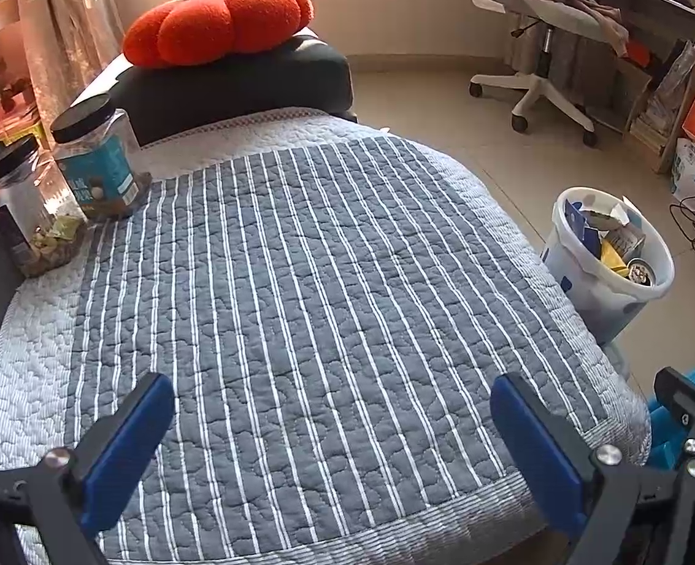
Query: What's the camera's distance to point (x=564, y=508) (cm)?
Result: Approximately 7 centimeters.
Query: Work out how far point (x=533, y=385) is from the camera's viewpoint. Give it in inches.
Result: It's roughly 12 inches from the lens.
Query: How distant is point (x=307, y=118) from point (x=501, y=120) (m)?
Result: Just about 0.97 meters.
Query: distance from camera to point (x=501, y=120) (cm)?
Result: I'd estimate 124 centimeters.
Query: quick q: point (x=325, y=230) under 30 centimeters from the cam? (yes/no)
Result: no
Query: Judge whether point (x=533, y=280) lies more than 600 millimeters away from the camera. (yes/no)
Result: no
